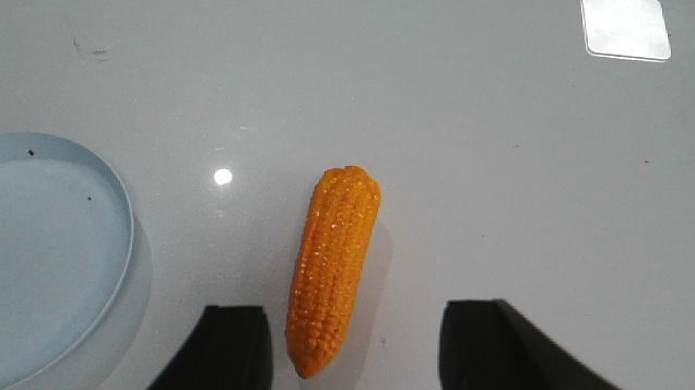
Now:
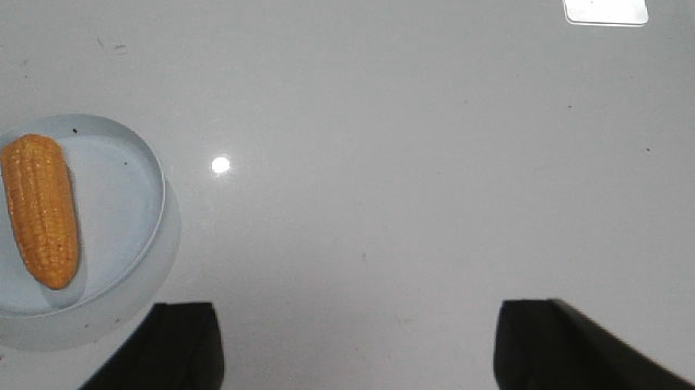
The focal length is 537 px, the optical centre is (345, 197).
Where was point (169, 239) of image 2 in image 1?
[135, 301]
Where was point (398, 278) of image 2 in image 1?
[425, 371]
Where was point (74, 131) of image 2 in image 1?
[30, 153]
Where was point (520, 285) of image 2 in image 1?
out of view
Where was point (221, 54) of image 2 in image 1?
[220, 67]
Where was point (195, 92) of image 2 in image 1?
[184, 112]
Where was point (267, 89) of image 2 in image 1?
[272, 113]
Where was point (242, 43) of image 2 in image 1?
[246, 56]
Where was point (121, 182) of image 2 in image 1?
[82, 222]
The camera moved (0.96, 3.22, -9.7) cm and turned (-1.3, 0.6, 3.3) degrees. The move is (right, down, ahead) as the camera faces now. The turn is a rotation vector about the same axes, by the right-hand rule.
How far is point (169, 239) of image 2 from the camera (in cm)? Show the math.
Same point in image 1: (135, 301)
Lens distortion: small
Corrected for the turn = (135, 301) rotated by (1.3, -0.6, -3.3) degrees = (135, 301)
Shift in y = 301 - 239 = 62 px
Pixels from centre = 301 - 197 = 104 px
Depth = (focal length × move down - pixels from centre × move ahead) / shift = (537 × 3.22 - 104 × (-9.7)) / 62 = (1729.14 - (-1008.8)) / 62 = 2737.94 / 62 = 44.2 cm
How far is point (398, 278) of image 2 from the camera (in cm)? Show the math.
Same point in image 1: (425, 371)
Lens distortion: small
Corrected for the turn = (425, 371) rotated by (1.3, -0.6, -3.3) degrees = (428, 353)
Shift in y = 353 - 278 = 75 px
Pixels from centre = 353 - 197 = 156 px
Depth = (focal length × move down - pixels from centre × move ahead) / shift = (537 × 3.22 - 156 × (-9.7)) / 75 = (1729.14 - (-1513.2)) / 75 = 3242.34 / 75 = 43.2 cm
